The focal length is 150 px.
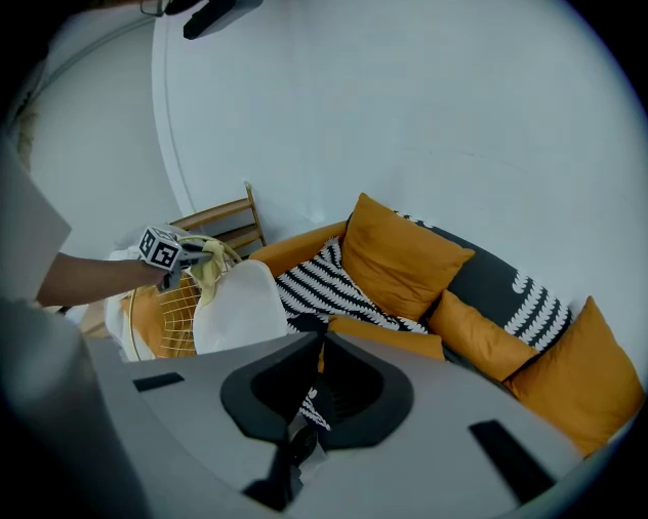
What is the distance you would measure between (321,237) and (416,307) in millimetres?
553

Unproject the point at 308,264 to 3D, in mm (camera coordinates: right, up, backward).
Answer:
(-83, -24, -811)

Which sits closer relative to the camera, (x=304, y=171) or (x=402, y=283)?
(x=402, y=283)

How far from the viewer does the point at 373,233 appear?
611 mm

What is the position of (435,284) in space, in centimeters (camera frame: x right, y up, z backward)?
(37.1, -8.6, -45.1)

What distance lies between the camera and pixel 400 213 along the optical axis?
0.651 meters

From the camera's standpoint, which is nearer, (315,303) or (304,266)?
(315,303)

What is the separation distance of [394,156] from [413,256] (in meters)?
0.462

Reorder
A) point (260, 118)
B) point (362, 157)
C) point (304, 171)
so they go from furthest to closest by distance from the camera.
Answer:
1. point (304, 171)
2. point (260, 118)
3. point (362, 157)

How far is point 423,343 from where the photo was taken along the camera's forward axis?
1.206 feet

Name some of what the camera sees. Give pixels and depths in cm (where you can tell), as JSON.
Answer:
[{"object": "black-and-white patterned throw", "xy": [320, 285], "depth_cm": 71.1}, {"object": "dark sofa", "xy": [509, 273]}]

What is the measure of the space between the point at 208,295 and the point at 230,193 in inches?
38.95

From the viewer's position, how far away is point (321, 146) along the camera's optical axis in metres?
0.949

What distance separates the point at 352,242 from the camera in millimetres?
722

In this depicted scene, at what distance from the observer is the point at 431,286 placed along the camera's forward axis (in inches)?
18.10

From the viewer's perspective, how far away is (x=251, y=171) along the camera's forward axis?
1.059m

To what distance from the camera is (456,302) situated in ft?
1.345

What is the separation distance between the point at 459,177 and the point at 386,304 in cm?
54.4
